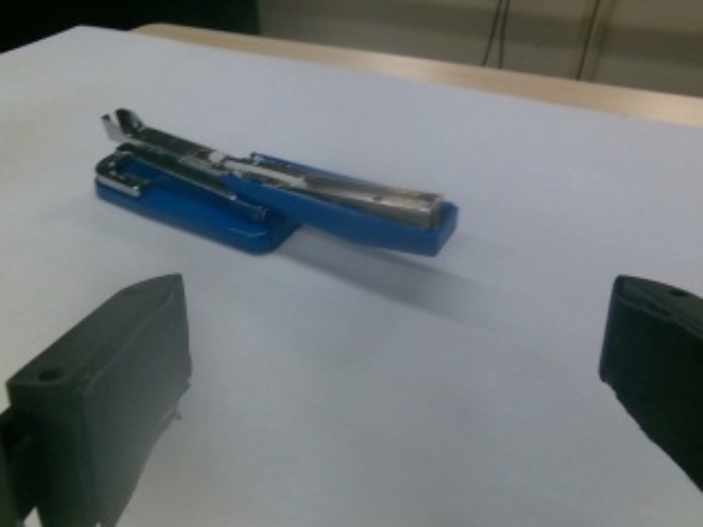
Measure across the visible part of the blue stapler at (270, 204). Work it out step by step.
Actual size ~ 4.7 cm
Opposite edges: (257, 254), (282, 161)
Size in the image = sqrt((282 - 257)**2 + (254 - 161)**2) = 96 px
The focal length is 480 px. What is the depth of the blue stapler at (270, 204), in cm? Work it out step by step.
Distance = focal length * actual size / size in the image = 480 * 4.7 / 96 = 23.5 cm
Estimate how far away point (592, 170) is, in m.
0.270
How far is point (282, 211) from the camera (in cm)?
22.4
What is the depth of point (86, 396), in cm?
6.1
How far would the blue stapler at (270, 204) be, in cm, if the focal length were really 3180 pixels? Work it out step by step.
Distance = focal length * actual size / size in the image = 3180 * 4.7 / 96 = 155.7 cm
